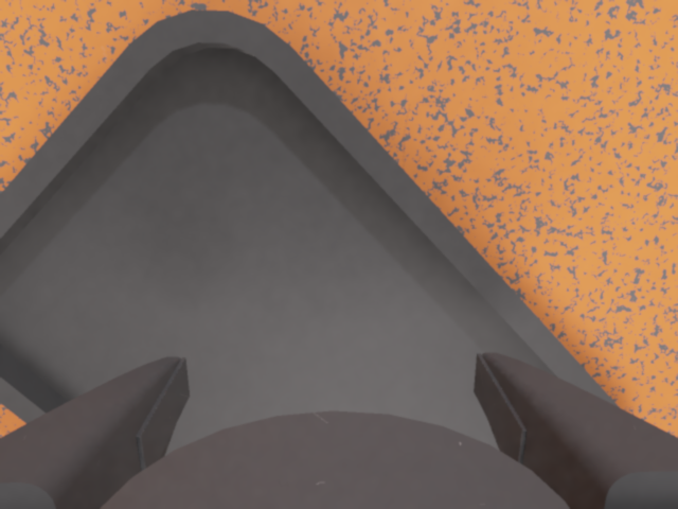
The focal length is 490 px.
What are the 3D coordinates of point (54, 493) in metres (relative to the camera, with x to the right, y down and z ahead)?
(-0.039, 0.032, 0.067)

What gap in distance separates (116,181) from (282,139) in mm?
49

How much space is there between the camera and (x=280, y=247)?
5.69 inches

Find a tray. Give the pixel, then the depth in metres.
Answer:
(244, 250), 0.145 metres

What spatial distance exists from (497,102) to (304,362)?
9.6 centimetres

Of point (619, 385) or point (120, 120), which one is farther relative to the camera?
point (619, 385)

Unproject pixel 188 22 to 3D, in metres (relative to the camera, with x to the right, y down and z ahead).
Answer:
(-0.037, -0.057, 0.120)

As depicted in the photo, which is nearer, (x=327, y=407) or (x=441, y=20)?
(x=441, y=20)

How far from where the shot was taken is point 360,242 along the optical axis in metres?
0.144

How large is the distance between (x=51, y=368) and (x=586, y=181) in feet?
0.569

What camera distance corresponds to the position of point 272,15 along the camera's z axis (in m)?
0.131

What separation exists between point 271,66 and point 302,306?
0.226 ft

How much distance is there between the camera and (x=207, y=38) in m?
0.121

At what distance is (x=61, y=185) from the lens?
0.458 ft

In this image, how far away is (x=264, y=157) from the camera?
138 mm

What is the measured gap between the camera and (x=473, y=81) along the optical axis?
13.4 centimetres

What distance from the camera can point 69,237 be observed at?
144 millimetres
